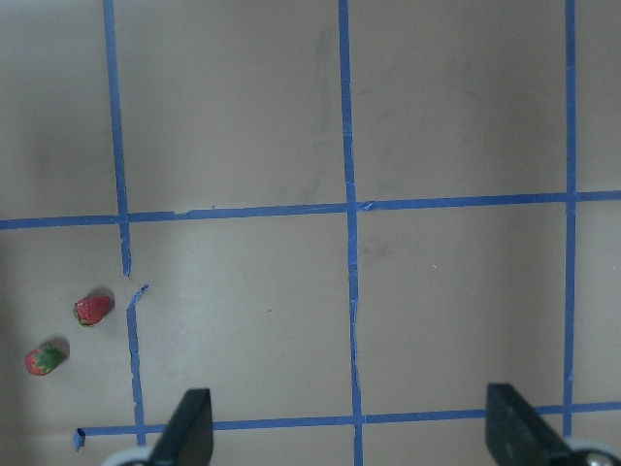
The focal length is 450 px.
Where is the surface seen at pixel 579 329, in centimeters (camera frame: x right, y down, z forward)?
(29.6, 10.5, 49.7)

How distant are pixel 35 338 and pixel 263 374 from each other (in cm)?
25.3

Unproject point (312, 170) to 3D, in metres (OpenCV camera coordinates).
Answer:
(0.001, -0.068, 0.478)

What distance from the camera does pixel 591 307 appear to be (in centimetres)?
49.5

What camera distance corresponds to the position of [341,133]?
18.70 inches

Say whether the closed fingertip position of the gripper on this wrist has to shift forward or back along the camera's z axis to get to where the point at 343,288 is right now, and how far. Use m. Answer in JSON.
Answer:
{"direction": "forward", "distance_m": 0.330}

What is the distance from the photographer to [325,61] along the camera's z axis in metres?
0.47

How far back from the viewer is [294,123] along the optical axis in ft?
1.55

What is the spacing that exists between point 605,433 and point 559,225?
0.25m

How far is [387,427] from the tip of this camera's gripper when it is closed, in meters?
0.39

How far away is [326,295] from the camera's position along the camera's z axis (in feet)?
1.61

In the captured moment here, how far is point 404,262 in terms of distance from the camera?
489mm

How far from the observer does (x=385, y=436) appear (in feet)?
1.66

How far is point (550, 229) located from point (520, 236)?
3.3 cm

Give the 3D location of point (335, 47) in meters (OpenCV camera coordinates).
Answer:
(0.024, -0.194, 0.466)

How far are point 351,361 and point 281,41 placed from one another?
350mm

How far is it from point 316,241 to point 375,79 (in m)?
0.18

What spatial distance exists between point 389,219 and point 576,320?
0.778ft

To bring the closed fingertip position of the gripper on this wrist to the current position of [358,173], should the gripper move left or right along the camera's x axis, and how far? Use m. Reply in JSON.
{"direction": "right", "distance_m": 0.037}

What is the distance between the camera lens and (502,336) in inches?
19.57

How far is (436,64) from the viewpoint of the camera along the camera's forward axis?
18.46 inches

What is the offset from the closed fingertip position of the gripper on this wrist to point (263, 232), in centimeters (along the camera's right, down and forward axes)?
(-6.4, -6.0, 32.4)
